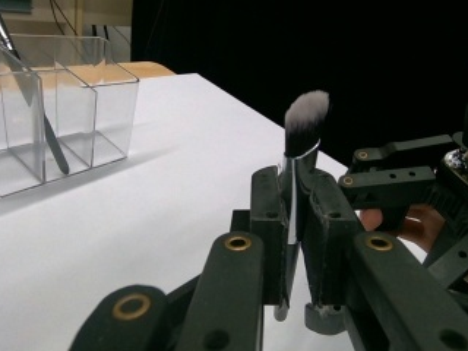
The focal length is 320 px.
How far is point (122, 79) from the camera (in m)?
0.288
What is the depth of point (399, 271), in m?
0.062
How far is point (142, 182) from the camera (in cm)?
30.5
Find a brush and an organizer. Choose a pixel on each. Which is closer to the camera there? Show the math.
Brush: at (306, 114), depth ~ 8.4 cm
Organizer: at (65, 85), depth ~ 22.6 cm
Depths: 8.4 < 22.6
Closer to the camera: brush
